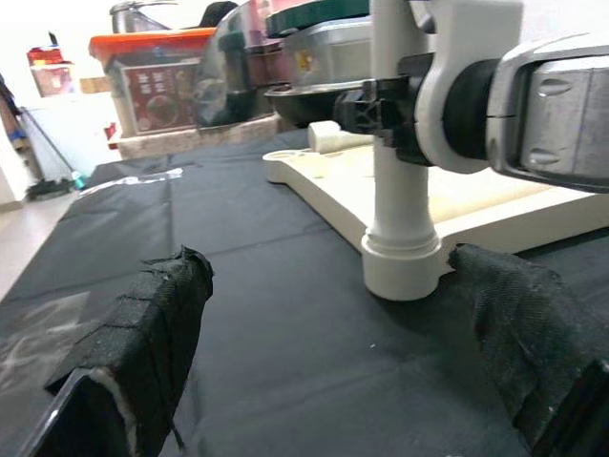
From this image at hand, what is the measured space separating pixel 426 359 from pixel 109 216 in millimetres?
438

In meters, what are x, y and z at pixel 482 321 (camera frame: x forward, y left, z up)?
(0.087, -0.040, -0.021)

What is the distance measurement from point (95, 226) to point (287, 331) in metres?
0.333

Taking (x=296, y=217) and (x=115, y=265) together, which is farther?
(x=296, y=217)

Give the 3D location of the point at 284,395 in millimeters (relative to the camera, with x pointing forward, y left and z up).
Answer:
(205, 10, -88)

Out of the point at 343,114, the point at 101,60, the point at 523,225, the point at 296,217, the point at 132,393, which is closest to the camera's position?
the point at 132,393

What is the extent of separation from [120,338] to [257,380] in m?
0.166

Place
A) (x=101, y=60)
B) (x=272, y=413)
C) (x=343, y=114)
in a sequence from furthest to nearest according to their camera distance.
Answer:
1. (x=101, y=60)
2. (x=343, y=114)
3. (x=272, y=413)

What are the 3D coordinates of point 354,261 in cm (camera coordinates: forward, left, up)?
(32.6, -4.2, -2.8)

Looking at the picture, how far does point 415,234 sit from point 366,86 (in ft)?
0.326

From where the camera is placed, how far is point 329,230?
1.283 feet

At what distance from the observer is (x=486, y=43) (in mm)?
169

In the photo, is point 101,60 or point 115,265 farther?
point 101,60

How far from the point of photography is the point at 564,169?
5.20 inches

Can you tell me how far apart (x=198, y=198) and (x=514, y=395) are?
49.4 cm

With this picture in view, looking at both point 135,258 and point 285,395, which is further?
point 135,258

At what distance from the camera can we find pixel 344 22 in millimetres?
884

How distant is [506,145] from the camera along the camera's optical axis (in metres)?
0.152

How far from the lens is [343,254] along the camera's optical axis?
1.119 ft

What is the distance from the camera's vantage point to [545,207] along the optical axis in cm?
29.0

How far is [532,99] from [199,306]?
0.135 meters

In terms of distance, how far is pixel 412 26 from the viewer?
0.589 feet

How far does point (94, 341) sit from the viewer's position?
0.064 m
